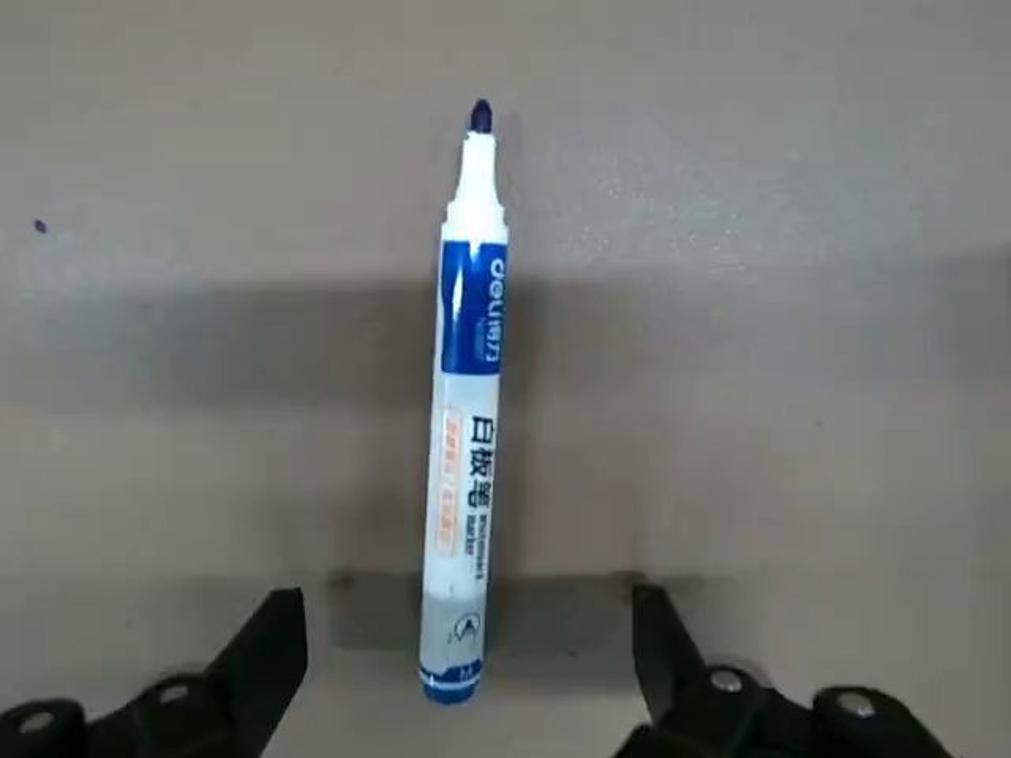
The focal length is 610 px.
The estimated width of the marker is 1.4 cm.
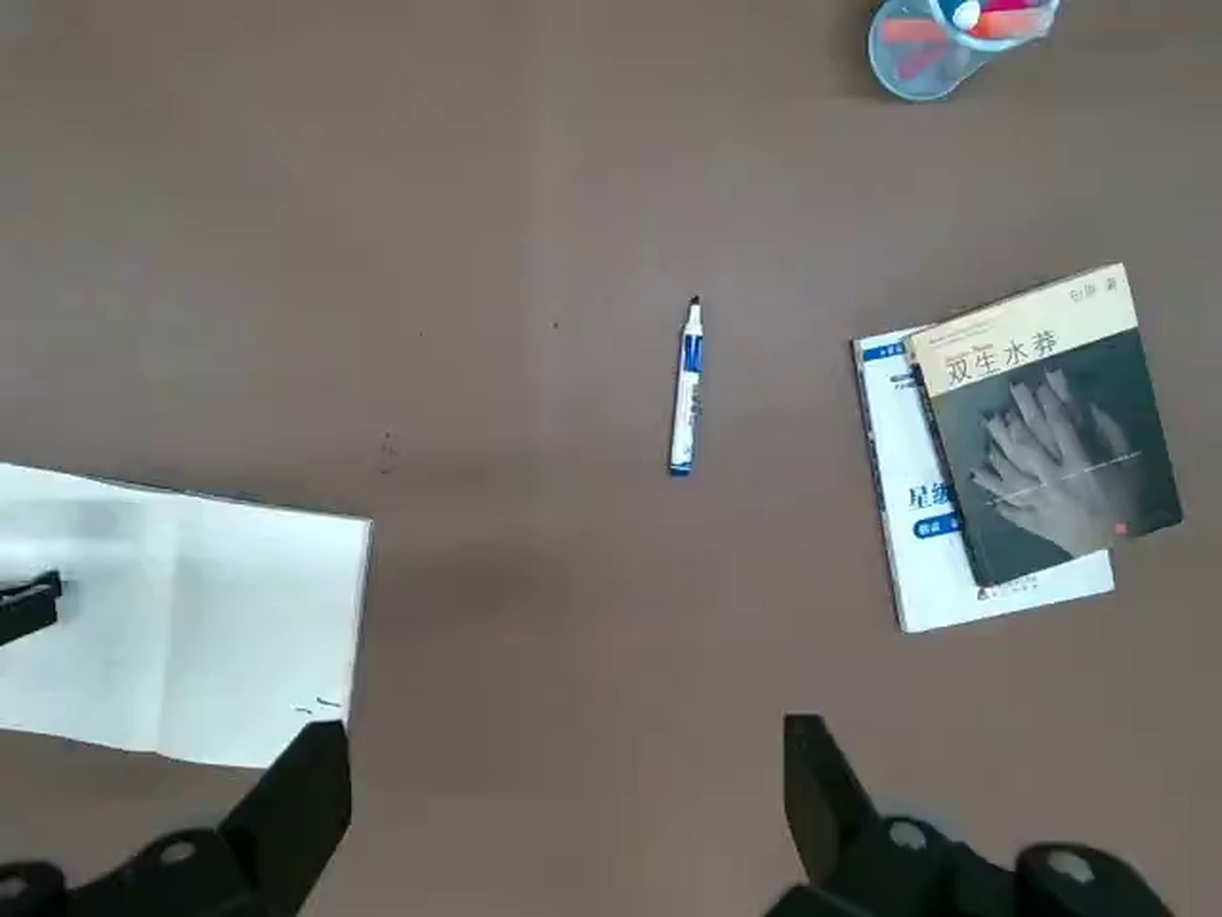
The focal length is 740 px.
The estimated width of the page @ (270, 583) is 14.2 cm.
